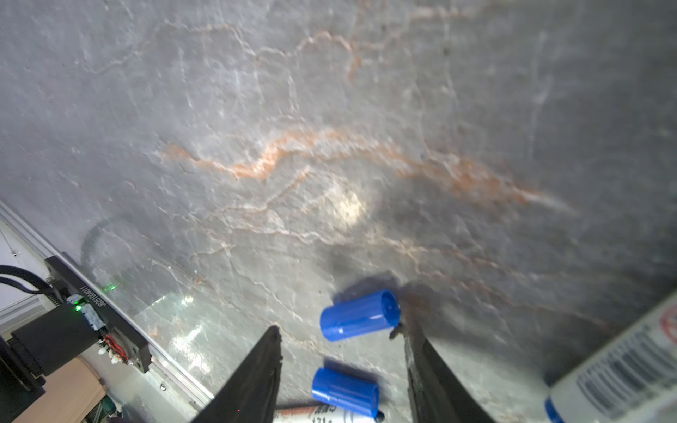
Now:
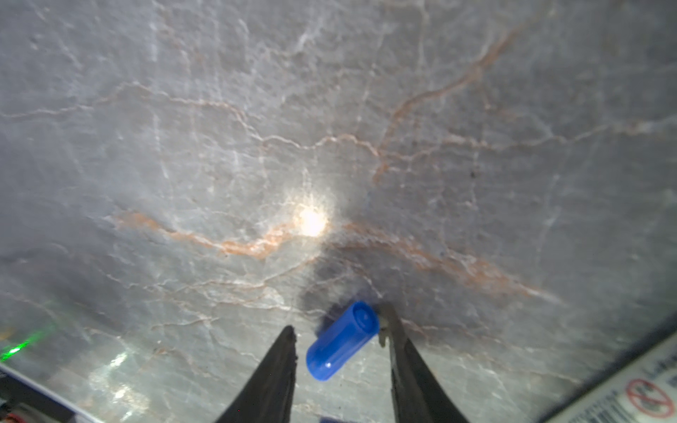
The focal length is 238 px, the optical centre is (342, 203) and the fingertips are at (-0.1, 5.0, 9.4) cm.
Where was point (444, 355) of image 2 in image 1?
[436, 283]
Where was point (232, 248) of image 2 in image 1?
[241, 171]
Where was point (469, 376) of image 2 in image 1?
[466, 313]
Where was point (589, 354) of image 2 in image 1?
[614, 282]
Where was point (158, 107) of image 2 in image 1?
[181, 40]
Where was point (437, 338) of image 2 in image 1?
[426, 263]
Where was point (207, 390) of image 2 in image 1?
[232, 322]
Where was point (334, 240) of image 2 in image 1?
[320, 152]
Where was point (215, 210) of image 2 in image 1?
[225, 133]
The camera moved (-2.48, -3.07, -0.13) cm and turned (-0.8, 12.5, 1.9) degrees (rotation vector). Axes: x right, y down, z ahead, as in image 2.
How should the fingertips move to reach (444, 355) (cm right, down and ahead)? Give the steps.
Match in image 1: (436, 283)
Lens distortion: small
Without the rotation = (436, 283) rotated by (0.8, -12.5, -1.9) degrees = (382, 273)
Parallax in y = 273 − 355 = -82 px
Pixels from centre = 273 − 203 = 70 px
Depth = (focal length × move down − pixels from centre × move ahead) / parallax = (238 × (-3.07) − 70 × (-0.13)) / (-82) = (-730.66 − (-9.1)) / (-82) = -721.56 / (-82) = 8.8 cm
Right of the camera ≈ 3.8 cm
Down from the camera ≈ 5.3 cm
From the fingertips = (right, down, depth) − fingertips = (3.8, 5.3, 8.8) − (-0.1, 5.0, 9.4) = (3.9, 0.3, -0.6) cm
Between the fingers? maybe
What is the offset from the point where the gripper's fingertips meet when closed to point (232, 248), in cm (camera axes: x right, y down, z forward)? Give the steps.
Match in image 1: (241, 171)
Lens distortion: small
Without the rotation = (241, 171) rotated by (0.8, -12.5, -1.9) degrees = (171, 168)
Parallax in y = 168 − 248 = -80 px
Pixels from centre = 168 − 203 = -35 px
Depth = (focal length × move down − pixels from centre × move ahead) / parallax = (238 × (-3.07) − (-35) × (-0.13)) / (-80) = (-730.66 − 4.55) / (-80) = -735.21 / (-80) = 9.2 cm
Right of the camera = (x − centre x) × depth / focal length = (232 − 342) × 9.2 / 238 = -4.3 cm
Down from the camera = (y − centre y) × depth / focal length = (248 − 203) × 9.2 / 238 = 1.7 cm
From the fingertips = (right, down, depth) − fingertips = (-4.3, 1.7, 9.2) − (-0.1, 5.0, 9.4) = (-4.2, -3.3, -0.2) cm
Between the fingers? no
